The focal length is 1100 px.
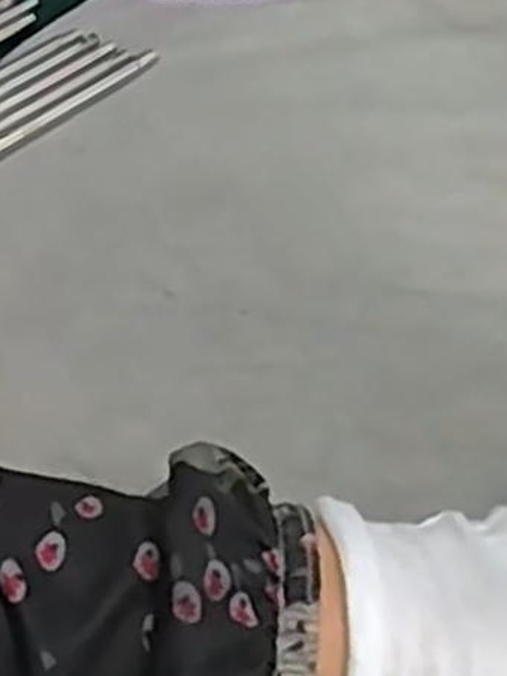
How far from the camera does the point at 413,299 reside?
1.236 ft

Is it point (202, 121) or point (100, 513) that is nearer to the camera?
point (100, 513)

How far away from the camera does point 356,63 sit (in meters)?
0.444

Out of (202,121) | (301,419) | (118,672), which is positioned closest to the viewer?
(118,672)

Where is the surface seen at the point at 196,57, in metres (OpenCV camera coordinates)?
(-0.024, -0.117, 0.449)

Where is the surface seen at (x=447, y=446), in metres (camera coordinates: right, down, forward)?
(0.059, 0.032, 0.342)

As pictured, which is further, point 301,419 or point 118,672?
point 301,419

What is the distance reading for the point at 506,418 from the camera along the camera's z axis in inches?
13.76

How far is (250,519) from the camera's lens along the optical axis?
0.254 metres

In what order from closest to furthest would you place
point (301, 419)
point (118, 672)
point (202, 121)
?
point (118, 672) → point (301, 419) → point (202, 121)

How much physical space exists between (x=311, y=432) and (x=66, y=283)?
9.9 centimetres

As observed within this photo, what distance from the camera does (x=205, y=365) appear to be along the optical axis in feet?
1.159

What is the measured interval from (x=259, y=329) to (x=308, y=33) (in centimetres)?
15.8

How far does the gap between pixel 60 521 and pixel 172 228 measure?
0.165m

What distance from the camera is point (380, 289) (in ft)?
1.242

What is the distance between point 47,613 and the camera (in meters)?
0.230

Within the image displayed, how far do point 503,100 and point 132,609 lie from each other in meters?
0.283

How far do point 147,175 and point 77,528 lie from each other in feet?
0.619

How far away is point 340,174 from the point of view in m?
0.406

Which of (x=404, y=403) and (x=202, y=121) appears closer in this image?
(x=404, y=403)

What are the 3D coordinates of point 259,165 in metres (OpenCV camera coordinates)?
(0.002, -0.065, 0.407)

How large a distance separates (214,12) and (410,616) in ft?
0.989

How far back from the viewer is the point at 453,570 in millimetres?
268
